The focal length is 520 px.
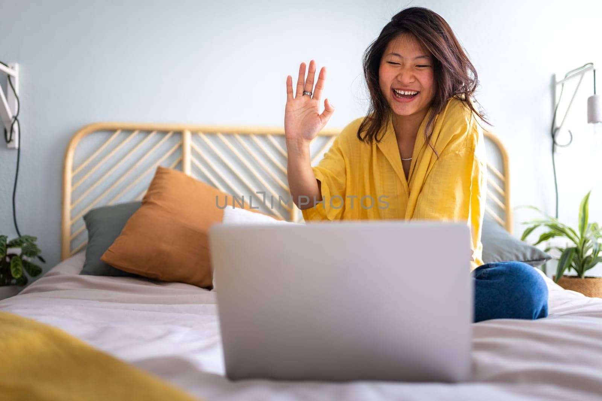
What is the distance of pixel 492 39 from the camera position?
250 centimetres

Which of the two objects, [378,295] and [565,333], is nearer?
[378,295]

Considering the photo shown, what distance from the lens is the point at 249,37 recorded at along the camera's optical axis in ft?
7.90

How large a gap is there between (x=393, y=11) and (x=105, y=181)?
1560 millimetres

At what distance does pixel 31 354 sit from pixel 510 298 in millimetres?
799

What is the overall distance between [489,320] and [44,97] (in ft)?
6.86

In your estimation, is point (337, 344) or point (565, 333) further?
point (565, 333)

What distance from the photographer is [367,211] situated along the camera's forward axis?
1.41 metres

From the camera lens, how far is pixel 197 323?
3.53ft

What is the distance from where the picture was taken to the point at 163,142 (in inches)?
92.5

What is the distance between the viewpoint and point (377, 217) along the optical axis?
1.38 meters

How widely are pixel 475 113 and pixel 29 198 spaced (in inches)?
73.9

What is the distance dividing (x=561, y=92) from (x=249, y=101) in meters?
1.49

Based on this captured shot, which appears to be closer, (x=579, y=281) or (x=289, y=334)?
(x=289, y=334)

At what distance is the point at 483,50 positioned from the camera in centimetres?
249

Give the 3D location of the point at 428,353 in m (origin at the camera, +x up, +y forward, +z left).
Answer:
(-0.17, 0.57, -0.14)

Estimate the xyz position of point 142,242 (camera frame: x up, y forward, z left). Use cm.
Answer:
(-14, 176, 54)

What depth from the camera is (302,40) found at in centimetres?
244

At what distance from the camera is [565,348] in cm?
70

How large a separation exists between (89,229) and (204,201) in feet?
1.58

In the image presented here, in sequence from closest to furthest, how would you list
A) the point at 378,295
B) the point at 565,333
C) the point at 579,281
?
the point at 378,295 < the point at 565,333 < the point at 579,281

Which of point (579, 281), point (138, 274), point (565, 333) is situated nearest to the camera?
point (565, 333)

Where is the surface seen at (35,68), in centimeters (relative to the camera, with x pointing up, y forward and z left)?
(58, 227, 116)
